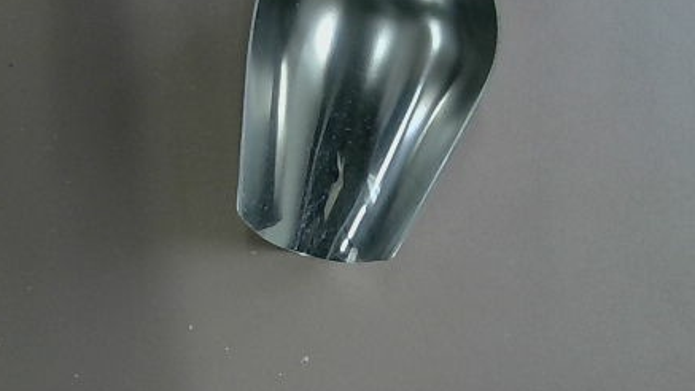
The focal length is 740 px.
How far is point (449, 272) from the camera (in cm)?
33.3
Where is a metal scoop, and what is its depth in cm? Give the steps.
Location: (376, 27)
Edge pixels: (253, 26), (495, 44)
Span in pixels = sqrt((495 - 253)**2 + (44 - 26)**2) = 243 px
Real span ~ 9.5 cm
Distance from the camera = focal length * real span / span in pixels = 740 * 9.5 / 243 = 28.9 cm
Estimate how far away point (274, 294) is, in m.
0.328
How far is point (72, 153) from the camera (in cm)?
31.9
